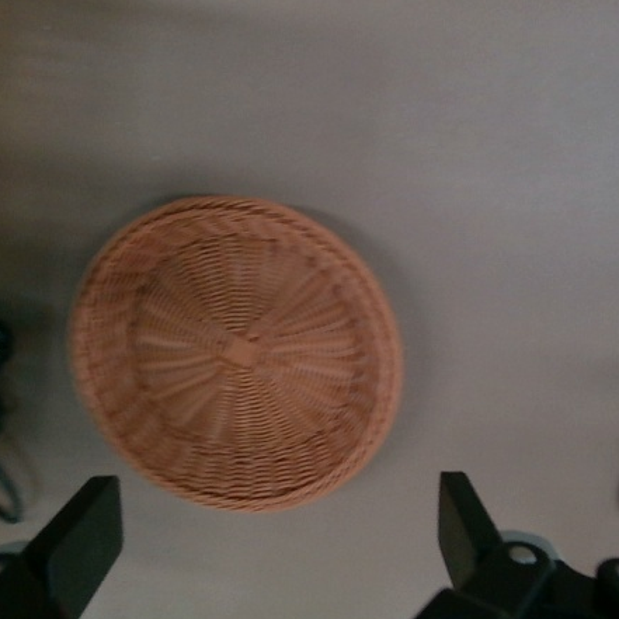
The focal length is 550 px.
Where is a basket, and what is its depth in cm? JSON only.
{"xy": [236, 344], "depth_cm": 51.3}
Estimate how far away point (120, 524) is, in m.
0.145
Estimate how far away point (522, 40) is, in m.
0.444
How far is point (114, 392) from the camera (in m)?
0.505
